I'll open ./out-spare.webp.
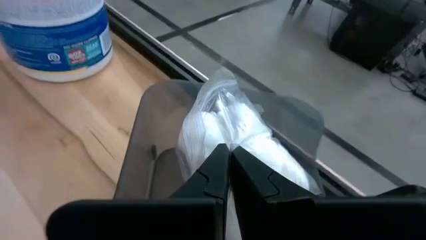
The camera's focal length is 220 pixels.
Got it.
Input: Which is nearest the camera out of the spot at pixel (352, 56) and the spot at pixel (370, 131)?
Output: The spot at pixel (370, 131)
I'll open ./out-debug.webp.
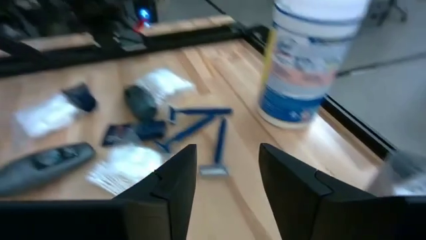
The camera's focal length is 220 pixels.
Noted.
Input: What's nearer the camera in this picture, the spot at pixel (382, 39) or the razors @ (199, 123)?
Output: The razors @ (199, 123)
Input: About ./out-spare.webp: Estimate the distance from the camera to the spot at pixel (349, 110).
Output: Approximately 5.6 ft
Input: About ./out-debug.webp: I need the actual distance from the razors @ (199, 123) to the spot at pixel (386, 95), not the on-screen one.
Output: Approximately 7.0 ft
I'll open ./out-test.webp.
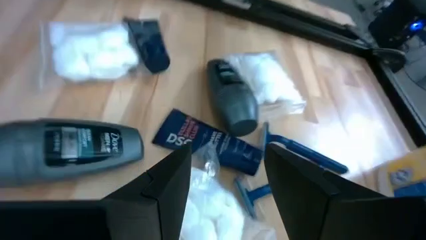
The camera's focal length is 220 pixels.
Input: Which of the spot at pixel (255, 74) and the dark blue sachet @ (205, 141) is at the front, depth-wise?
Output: The dark blue sachet @ (205, 141)
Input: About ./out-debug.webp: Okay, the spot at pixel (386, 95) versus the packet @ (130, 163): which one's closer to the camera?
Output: The packet @ (130, 163)
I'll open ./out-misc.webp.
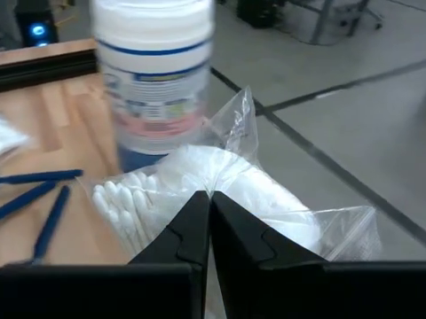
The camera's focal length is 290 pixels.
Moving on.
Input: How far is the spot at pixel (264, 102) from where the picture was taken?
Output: Approximately 7.1 ft
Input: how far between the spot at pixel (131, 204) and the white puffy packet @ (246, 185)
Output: Approximately 0.2 ft
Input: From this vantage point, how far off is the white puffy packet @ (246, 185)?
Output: Approximately 0.5 ft
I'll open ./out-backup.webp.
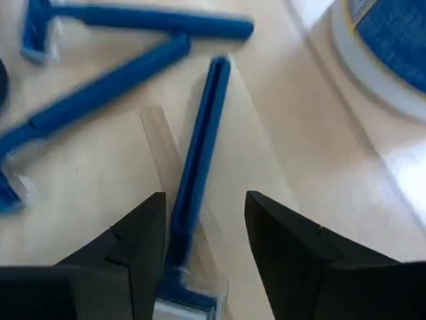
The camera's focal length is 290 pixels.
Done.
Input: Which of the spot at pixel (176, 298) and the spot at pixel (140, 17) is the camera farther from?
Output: The spot at pixel (140, 17)
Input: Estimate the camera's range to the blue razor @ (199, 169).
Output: Approximately 0.4 ft
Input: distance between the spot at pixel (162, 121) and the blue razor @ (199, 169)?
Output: Approximately 0.1 ft
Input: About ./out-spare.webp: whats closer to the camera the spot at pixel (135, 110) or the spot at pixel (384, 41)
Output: The spot at pixel (135, 110)
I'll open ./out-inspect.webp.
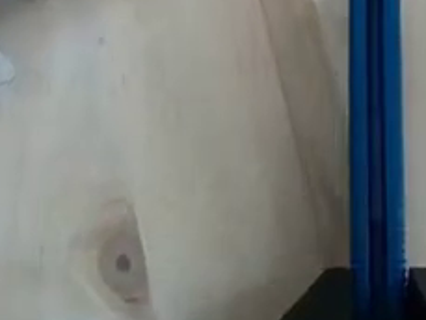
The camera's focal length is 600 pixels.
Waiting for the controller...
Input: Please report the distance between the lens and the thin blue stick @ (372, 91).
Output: Approximately 0.4 ft
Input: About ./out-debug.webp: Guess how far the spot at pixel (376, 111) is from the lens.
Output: Approximately 5.6 ft
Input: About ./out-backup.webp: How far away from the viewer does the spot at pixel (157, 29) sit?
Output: Approximately 0.5 ft
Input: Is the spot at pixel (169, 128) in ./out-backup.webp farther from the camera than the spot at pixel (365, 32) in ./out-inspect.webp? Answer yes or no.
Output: Yes
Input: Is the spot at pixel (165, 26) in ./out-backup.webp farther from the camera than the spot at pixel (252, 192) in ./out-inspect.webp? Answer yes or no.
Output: Yes
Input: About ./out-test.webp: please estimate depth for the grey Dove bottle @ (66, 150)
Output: Approximately 0.5 ft
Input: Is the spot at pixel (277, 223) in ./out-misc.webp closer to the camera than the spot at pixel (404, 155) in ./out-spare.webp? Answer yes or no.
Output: Yes
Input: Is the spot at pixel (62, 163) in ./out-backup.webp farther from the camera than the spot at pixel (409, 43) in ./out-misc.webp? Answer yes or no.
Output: No
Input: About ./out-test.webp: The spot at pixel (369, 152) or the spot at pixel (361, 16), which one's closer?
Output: The spot at pixel (369, 152)
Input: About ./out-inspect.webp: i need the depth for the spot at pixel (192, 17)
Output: Approximately 0.4 ft
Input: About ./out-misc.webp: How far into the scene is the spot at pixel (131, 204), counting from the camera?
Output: Approximately 0.5 ft
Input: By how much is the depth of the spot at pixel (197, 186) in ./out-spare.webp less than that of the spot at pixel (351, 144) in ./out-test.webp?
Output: 0.8 ft
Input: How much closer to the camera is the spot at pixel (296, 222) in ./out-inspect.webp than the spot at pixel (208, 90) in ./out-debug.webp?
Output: 1.1 ft
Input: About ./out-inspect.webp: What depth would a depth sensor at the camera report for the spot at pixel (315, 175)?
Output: Approximately 0.4 ft
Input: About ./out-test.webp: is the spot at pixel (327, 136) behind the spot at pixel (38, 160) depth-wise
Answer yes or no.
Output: Yes
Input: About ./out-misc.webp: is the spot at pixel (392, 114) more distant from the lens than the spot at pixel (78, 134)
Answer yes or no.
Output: Yes
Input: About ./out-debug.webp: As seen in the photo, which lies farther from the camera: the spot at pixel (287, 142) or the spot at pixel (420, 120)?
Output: The spot at pixel (420, 120)
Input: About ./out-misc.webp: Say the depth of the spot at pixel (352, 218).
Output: Approximately 0.5 ft
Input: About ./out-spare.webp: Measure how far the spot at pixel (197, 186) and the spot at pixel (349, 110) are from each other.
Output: Approximately 6.4 ft
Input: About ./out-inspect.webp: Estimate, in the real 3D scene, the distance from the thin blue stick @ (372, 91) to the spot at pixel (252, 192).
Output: Approximately 0.1 ft
